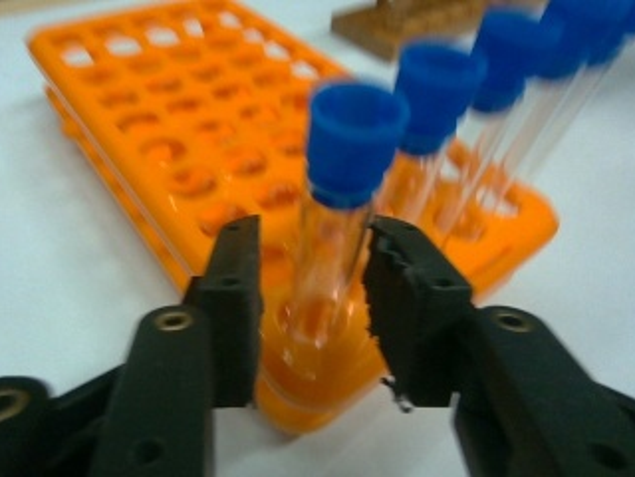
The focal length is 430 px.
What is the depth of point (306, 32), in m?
0.355
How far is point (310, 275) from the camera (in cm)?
8.5
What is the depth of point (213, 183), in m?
0.159
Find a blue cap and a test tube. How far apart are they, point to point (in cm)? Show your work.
Blue cap: pixel (358, 114), depth: about 6.3 cm
Test tube: pixel (441, 72), depth: about 8.1 cm
Offset in the image plane: about 2.3 cm
Depth offset = 8.1 - 6.3 = 1.8 cm
Distance = sqrt(offset in the image plane^2 + depth offset^2) = sqrt(2.3^2 + 1.8^2) = 2.9 cm
